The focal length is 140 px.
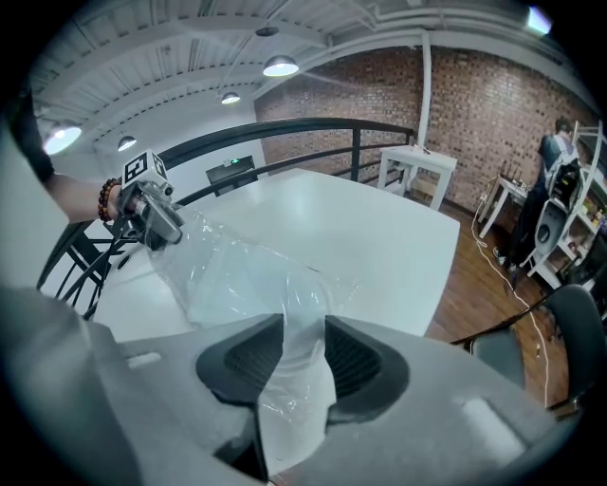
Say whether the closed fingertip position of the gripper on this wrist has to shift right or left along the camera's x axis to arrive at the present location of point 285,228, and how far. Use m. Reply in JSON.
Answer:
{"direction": "left", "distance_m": 0.032}

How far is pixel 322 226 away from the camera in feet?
0.868

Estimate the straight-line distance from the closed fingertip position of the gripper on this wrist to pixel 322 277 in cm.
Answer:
8.3

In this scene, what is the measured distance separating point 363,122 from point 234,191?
1.193m

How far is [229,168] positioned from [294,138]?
298.2cm

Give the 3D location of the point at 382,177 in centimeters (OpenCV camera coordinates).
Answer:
(70.4, -63.1, 113.1)

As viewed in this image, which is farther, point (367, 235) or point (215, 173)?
point (215, 173)

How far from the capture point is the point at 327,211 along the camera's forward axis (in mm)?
302

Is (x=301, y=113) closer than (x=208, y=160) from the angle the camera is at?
Yes

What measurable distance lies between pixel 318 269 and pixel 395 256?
11.7cm

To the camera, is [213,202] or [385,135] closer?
[213,202]

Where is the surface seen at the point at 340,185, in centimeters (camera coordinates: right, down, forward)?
(10.7, -18.1, 39.9)

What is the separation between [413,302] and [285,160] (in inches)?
34.01

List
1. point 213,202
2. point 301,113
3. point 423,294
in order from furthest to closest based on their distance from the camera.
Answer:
point 301,113
point 213,202
point 423,294

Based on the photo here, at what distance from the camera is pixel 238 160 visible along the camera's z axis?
4.969 meters

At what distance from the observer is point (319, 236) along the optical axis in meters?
0.244

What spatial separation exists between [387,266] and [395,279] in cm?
2.3

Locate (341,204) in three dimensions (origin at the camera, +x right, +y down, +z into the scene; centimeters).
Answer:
(8.5, -9.7, 31.7)

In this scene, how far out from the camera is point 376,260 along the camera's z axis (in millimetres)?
191

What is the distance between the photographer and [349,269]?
18.7cm

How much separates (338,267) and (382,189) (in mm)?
1374

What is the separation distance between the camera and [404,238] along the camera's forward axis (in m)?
0.214

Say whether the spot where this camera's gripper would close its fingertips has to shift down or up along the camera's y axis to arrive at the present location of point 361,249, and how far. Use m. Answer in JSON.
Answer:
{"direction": "up", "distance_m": 0.049}

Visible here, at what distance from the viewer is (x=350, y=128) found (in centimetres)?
88.5

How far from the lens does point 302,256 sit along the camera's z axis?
8.46 inches

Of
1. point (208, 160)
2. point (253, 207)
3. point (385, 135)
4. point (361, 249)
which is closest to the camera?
point (361, 249)

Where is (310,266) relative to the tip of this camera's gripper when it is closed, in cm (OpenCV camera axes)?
(1.5, -2.5, 9.2)
